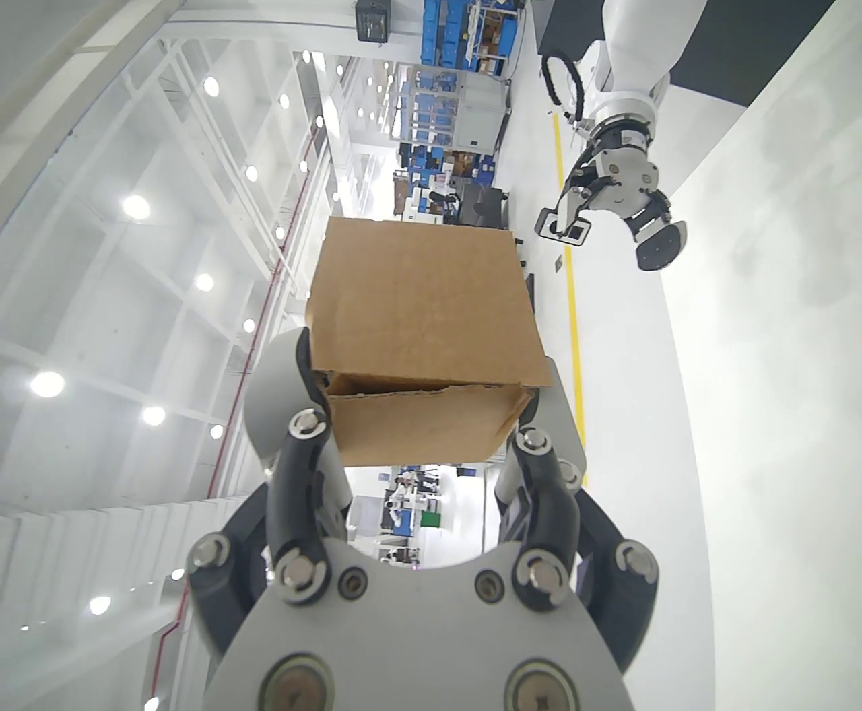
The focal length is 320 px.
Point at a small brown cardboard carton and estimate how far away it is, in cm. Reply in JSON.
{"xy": [426, 347], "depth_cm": 10.3}
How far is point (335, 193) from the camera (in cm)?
853.5
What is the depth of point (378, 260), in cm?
12.1
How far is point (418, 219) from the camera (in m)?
4.728
